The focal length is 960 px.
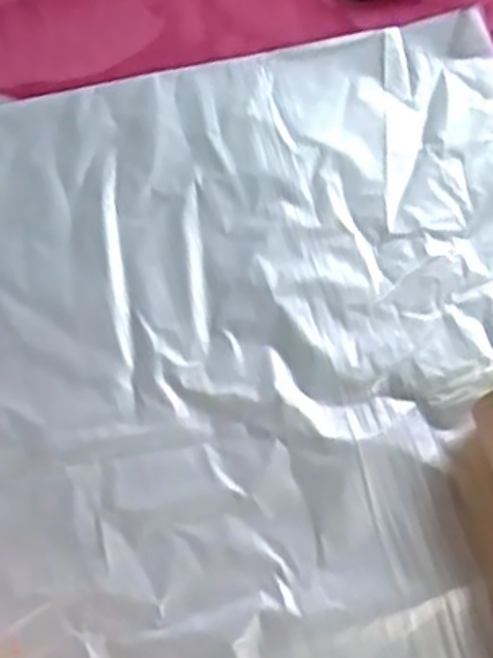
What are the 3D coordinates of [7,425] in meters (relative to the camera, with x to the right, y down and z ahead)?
(-0.086, 0.035, 0.342)

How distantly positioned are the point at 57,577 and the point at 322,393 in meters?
0.12

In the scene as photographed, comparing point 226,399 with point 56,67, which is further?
point 56,67

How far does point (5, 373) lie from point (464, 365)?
17.3 centimetres

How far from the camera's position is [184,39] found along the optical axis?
446 mm

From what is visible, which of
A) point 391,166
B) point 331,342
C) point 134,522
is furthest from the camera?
point 391,166

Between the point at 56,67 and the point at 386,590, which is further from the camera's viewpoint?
the point at 56,67

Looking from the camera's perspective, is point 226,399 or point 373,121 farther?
point 373,121

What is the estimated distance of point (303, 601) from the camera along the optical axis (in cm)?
32.9

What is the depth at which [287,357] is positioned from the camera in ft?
1.21

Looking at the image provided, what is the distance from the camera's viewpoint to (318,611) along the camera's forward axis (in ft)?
1.08

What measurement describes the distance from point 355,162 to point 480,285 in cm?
7.5

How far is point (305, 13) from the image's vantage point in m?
0.46

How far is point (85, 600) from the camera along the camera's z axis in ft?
1.03

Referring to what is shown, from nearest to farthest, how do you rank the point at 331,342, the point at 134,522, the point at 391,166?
1. the point at 134,522
2. the point at 331,342
3. the point at 391,166

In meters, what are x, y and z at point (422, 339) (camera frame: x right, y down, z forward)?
(0.067, 0.004, 0.379)

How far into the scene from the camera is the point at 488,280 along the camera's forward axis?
395mm

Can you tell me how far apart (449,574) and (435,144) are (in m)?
0.18

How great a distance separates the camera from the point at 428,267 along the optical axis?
0.39 metres

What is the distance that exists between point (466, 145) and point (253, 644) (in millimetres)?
229

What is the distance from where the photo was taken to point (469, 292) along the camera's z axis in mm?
391

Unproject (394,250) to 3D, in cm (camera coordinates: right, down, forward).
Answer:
(6.0, -3.3, 39.7)

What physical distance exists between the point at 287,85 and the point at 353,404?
154 mm
